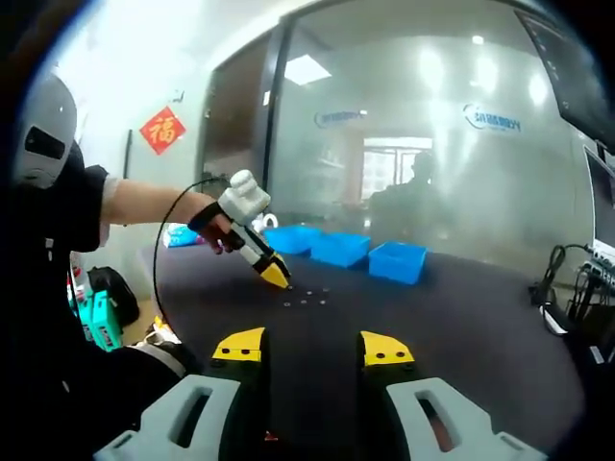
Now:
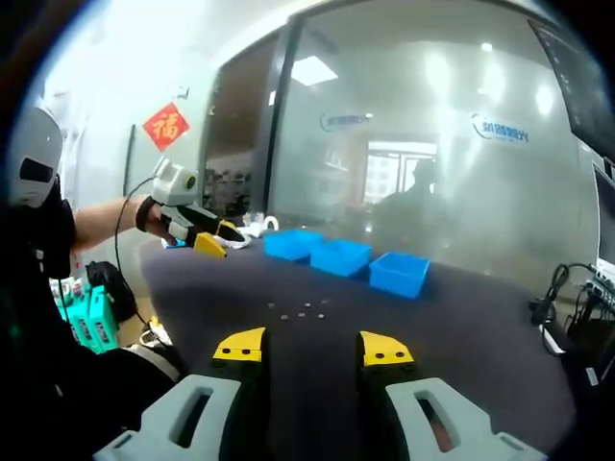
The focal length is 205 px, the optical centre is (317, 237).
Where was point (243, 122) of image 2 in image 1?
[239, 123]
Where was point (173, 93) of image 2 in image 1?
[168, 97]
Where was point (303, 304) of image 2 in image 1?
[305, 293]
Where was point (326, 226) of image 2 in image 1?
[324, 222]
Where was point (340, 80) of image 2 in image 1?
[334, 78]
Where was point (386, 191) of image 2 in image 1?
[383, 186]
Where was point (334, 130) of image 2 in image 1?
[330, 127]
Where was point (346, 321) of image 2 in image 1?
[348, 308]
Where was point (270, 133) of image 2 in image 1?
[266, 132]
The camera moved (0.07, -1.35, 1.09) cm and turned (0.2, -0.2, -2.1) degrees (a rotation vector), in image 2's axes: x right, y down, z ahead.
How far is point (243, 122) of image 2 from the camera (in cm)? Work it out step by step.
Same point in image 1: (239, 123)
Lens distortion: too large to triangulate
Estimated depth ≈ 120.1 cm
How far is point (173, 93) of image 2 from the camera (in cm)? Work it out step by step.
Same point in image 1: (168, 97)
Lens distortion: too large to triangulate
Estimated depth ≈ 108.0 cm
